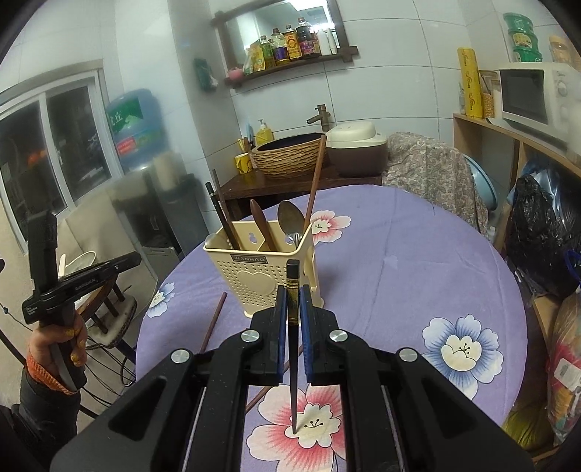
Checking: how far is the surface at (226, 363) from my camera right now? 2.4 in
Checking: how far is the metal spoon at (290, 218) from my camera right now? 11.5 in
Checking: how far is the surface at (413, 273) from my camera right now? 14.2 in
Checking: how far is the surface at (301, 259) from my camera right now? 10.2 in
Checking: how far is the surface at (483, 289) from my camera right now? 10.8 in
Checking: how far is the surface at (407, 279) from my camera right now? 14.0 in
